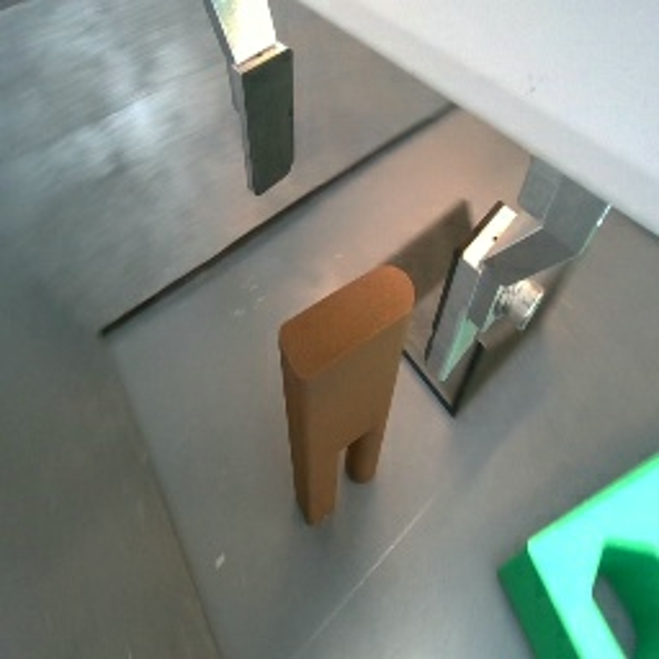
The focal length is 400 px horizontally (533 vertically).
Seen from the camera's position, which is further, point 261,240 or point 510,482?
point 261,240

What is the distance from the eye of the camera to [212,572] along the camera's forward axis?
27.0 centimetres

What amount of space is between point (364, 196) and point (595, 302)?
0.779ft

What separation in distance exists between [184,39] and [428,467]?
353mm

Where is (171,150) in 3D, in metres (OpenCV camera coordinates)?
(-0.137, -0.124, 0.366)

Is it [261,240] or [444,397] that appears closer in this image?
[444,397]

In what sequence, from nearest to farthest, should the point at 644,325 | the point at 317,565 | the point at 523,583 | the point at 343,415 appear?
the point at 343,415, the point at 523,583, the point at 317,565, the point at 644,325

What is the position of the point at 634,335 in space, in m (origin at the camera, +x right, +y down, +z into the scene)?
(0.280, 0.002, 0.357)

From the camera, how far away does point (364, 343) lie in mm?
171

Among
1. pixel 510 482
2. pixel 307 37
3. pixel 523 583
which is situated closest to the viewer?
pixel 523 583

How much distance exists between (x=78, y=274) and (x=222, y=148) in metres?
0.154

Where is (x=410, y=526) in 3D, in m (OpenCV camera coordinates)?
(0.063, 0.103, 0.284)

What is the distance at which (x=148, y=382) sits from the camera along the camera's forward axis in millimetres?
334

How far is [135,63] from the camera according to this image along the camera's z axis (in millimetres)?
352

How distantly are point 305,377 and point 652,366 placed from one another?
1.126ft

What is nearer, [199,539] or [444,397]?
[199,539]

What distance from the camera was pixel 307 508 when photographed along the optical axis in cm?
26.3

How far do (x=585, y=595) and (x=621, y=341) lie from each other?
0.210 meters

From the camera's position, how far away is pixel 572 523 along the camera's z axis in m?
0.235

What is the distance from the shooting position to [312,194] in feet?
1.422

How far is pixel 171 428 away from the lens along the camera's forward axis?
317 millimetres

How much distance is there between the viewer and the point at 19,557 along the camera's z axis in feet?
0.661

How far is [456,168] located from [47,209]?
0.408 m
